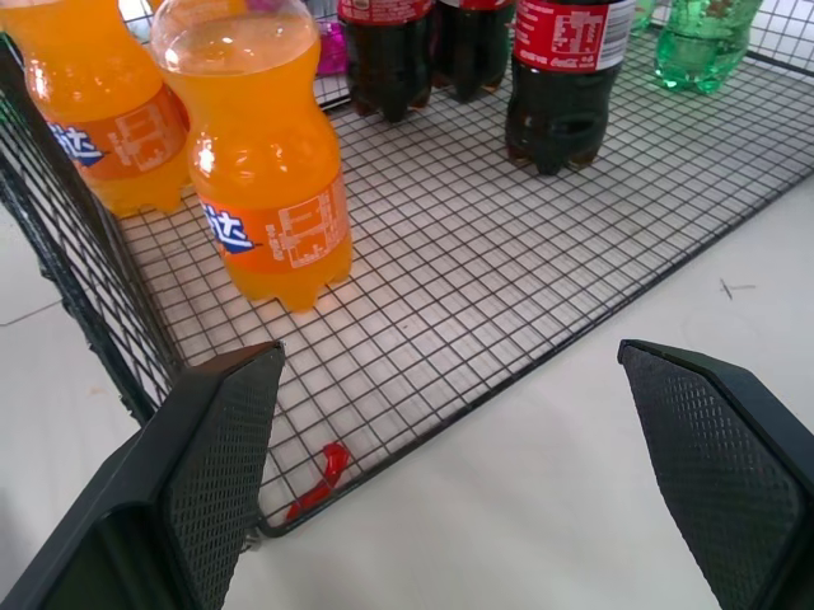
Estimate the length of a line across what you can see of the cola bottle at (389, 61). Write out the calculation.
Physical span ~ 5.5 cm
Opposite edges: (347, 61), (430, 61)
Span in pixels = 430 - 347 = 83 px
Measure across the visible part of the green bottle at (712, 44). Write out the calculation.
Physical span ~ 5.9 cm
Opposite edges: (659, 38), (746, 48)
Span in pixels = sqrt((746 - 659)**2 + (48 - 38)**2) = 88 px
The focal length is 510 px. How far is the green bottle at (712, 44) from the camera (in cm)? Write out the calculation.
Depth = focal length * physical span / span in pixels = 510 * 5.9 / 88 = 34.2 cm
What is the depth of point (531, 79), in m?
0.27
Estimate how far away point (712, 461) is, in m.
0.07
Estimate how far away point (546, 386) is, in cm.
21.6
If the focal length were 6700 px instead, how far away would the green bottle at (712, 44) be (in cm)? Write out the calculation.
Depth = focal length * physical span / span in pixels = 6700 * 5.9 / 88 = 449.2 cm
